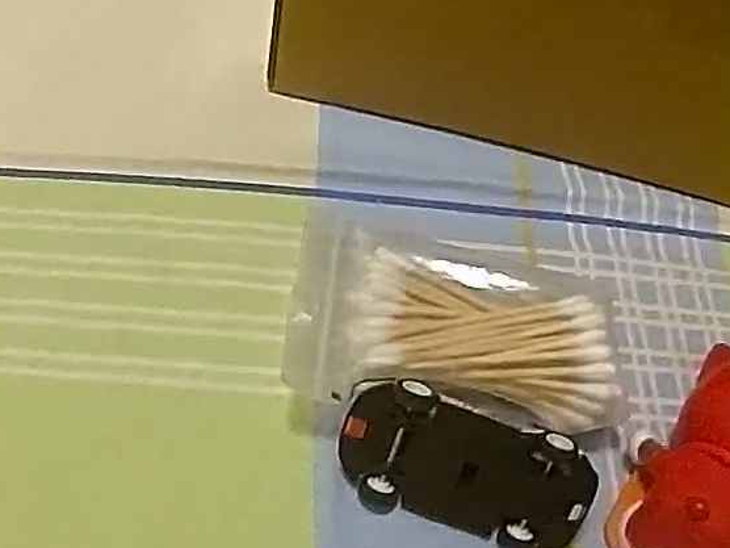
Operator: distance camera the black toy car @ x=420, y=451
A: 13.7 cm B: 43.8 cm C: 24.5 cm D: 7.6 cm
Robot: C
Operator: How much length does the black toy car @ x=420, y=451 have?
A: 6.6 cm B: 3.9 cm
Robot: A
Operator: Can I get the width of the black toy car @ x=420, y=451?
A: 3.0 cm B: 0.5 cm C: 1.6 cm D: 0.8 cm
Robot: A
